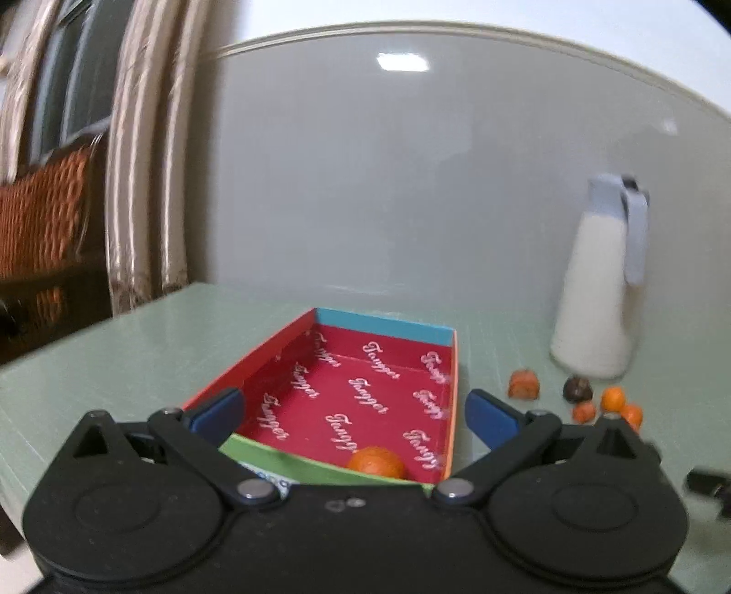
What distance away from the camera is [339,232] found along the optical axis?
608mm

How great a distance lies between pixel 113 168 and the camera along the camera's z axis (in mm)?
535

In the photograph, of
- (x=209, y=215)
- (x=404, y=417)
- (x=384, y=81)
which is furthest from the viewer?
(x=209, y=215)

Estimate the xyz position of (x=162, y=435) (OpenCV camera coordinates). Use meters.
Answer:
(-0.051, 0.033, 0.074)

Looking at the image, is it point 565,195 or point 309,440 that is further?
point 565,195

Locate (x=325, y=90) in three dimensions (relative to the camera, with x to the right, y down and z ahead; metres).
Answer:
(-0.059, -0.411, 0.538)

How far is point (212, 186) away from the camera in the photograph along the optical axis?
2.141ft

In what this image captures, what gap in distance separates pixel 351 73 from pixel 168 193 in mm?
425

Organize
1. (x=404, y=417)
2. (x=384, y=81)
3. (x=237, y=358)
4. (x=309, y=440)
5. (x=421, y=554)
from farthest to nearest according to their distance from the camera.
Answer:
(x=384, y=81) > (x=237, y=358) > (x=404, y=417) > (x=309, y=440) > (x=421, y=554)

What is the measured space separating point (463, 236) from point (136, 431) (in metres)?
0.554

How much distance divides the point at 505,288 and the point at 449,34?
48.2 cm

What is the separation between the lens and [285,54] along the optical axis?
533 mm

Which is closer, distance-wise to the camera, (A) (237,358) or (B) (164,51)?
(A) (237,358)

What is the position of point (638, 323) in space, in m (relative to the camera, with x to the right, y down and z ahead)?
(0.366, 0.018, 0.330)

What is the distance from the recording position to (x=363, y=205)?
583 millimetres

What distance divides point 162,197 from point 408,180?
484mm

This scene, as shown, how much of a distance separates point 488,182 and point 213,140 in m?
0.566

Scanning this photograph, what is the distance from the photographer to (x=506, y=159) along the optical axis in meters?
0.492

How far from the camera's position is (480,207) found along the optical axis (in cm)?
52.9

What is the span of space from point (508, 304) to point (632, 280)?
0.285 m

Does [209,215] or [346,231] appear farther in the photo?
[209,215]

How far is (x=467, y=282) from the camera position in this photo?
56.9 centimetres

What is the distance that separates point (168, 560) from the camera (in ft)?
0.116
